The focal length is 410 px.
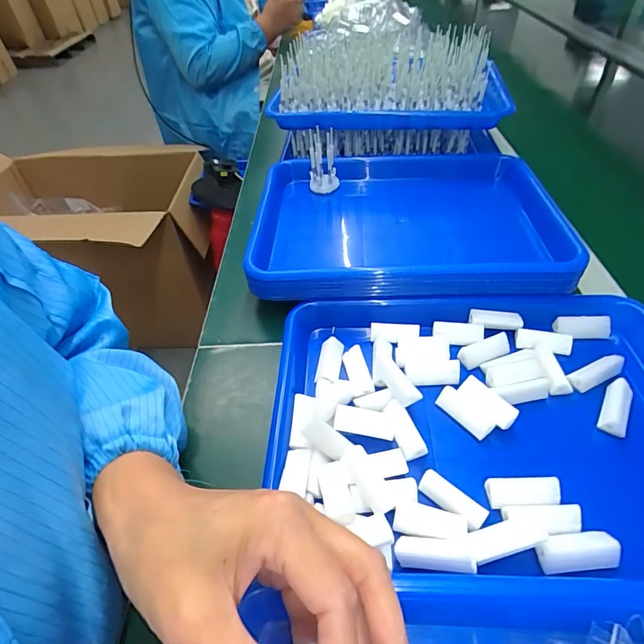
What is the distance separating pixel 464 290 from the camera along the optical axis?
38.6cm

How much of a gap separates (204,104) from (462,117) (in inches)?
42.91

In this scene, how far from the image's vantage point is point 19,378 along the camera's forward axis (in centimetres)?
18.0

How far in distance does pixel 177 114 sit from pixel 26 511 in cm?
143.9

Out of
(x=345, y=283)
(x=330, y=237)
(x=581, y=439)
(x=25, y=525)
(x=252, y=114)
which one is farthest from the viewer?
(x=252, y=114)

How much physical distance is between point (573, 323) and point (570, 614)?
0.241m

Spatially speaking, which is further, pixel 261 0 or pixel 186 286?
pixel 261 0

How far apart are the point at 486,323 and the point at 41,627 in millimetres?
362

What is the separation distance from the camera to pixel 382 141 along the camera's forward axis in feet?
2.065

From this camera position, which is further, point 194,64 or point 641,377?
point 194,64

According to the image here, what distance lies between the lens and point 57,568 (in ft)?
0.604

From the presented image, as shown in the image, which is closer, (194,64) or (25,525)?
(25,525)

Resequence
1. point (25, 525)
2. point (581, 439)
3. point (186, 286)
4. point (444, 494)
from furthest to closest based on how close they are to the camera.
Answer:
1. point (186, 286)
2. point (581, 439)
3. point (444, 494)
4. point (25, 525)

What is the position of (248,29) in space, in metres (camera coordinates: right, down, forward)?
(-0.212, -0.842, 1.174)

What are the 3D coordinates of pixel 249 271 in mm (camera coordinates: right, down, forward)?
(-71, -50, 403)

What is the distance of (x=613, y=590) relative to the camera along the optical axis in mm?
223

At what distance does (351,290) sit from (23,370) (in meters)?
0.275

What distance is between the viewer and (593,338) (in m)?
0.377

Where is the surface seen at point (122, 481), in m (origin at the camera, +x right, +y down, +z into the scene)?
(-0.102, 0.082, 0.209)

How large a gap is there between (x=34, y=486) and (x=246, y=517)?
9.5 cm

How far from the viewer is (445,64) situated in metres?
0.590

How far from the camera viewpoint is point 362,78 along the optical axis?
58.8 centimetres

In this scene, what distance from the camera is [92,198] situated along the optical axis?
137.3 cm
